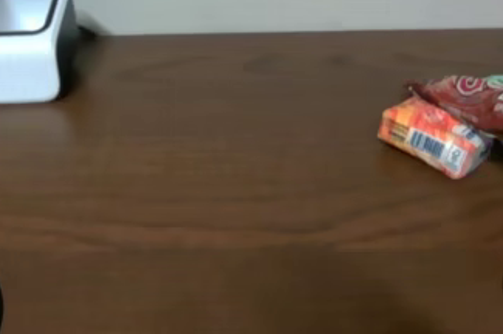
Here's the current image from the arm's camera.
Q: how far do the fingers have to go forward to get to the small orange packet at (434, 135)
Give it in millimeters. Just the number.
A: 262
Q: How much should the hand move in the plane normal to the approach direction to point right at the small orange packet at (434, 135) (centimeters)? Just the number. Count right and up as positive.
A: (14.5, -10.4)
